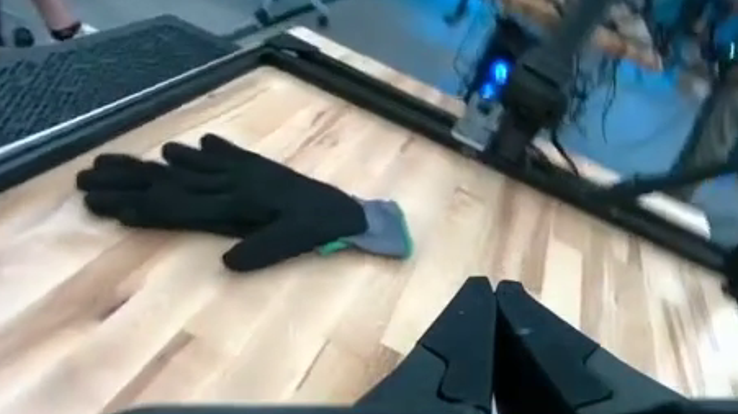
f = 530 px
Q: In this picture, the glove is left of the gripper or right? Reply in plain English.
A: Left, judging by the image.
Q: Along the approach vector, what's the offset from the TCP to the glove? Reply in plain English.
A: The glove is 0.353 metres ahead.
